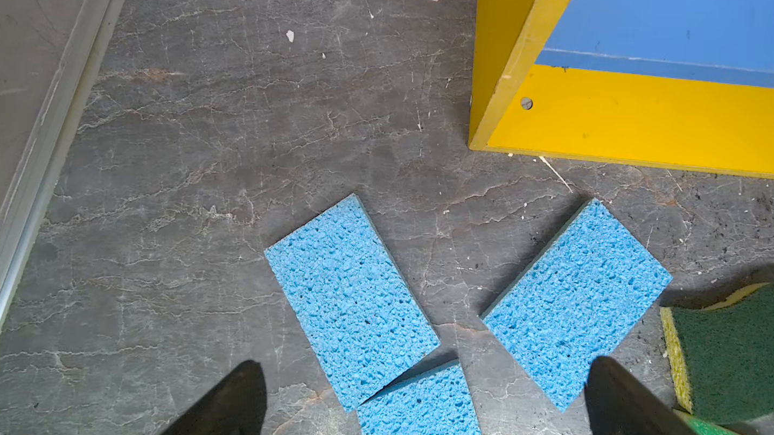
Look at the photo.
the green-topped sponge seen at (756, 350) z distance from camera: 24.3 cm
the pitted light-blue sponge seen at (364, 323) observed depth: 25.1 cm
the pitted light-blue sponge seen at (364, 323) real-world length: 11.8 cm
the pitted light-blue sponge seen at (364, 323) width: 7.5 cm
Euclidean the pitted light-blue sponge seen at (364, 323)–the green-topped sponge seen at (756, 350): 26.5 cm
